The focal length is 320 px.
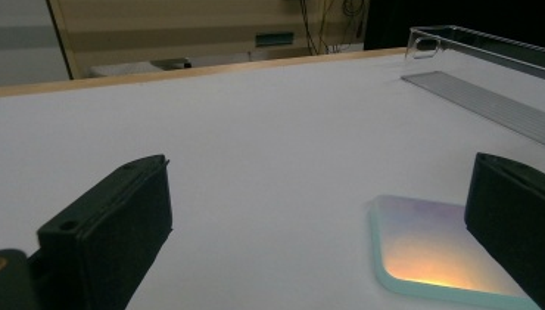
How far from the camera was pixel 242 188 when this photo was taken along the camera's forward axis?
0.247m

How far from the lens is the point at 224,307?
165 millimetres

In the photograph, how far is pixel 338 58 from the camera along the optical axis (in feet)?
1.992

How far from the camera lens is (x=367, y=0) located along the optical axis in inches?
67.24

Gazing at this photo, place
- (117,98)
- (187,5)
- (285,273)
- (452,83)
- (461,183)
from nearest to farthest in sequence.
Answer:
(285,273)
(461,183)
(117,98)
(452,83)
(187,5)

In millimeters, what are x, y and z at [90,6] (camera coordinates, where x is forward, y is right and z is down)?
(1208, -686, -559)

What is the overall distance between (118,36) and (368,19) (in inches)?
44.11

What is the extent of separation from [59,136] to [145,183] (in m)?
0.274

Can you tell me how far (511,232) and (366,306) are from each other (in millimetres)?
110

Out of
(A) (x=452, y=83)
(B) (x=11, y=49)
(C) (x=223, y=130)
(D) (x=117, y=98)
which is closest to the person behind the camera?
(C) (x=223, y=130)

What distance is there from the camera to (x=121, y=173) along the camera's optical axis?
0.081 meters

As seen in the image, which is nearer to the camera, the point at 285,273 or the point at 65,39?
the point at 285,273

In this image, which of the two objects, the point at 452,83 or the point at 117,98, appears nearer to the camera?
the point at 117,98

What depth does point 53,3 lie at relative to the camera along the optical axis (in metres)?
1.149

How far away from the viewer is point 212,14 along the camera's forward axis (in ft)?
4.636

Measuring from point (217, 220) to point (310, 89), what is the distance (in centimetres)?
25.9

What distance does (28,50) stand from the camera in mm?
1178

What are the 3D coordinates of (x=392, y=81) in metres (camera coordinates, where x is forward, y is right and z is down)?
(0.463, 0.177, -0.108)

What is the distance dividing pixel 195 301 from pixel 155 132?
0.189 metres

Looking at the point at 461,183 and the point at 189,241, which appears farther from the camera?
the point at 461,183

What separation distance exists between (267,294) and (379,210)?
10.1cm

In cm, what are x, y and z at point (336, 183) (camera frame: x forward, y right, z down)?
(25.4, 5.1, 2.3)

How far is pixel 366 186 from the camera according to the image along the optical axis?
0.253 metres
